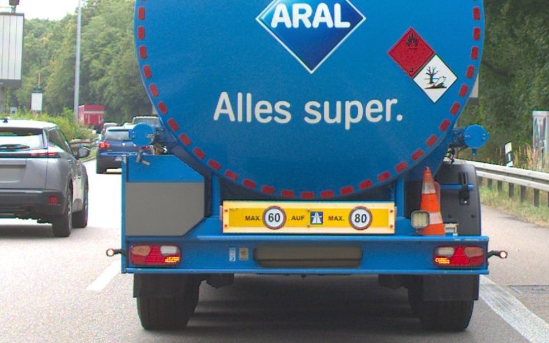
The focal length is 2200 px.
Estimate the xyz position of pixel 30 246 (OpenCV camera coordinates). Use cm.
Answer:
(-303, 92, 2739)

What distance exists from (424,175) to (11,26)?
5679 cm

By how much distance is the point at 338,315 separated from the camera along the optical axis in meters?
18.1

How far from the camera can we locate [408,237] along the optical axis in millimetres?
13783

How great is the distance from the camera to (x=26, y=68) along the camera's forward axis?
230 ft

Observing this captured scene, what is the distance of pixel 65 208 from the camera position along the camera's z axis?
1096 inches

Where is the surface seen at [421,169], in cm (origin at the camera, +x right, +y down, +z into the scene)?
(95, -1, 1416)

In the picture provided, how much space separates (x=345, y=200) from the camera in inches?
558

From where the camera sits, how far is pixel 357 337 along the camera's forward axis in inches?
637

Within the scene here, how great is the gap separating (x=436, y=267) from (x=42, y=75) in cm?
5664

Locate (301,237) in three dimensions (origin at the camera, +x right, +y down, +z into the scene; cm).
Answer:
(17, 42, 1378)

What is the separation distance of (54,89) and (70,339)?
55.0 m

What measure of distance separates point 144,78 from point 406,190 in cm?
183

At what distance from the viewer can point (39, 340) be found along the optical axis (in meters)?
15.7

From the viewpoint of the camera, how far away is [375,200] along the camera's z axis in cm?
1415

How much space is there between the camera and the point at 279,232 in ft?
53.9
